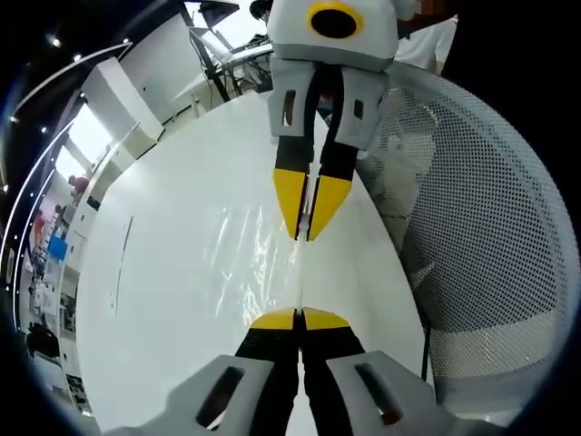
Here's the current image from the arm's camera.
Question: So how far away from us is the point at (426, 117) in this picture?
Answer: 16.6cm

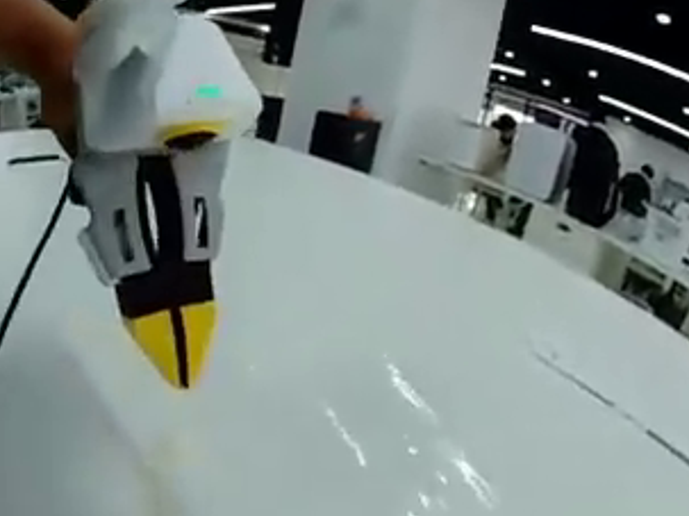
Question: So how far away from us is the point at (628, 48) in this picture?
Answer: 388.5cm

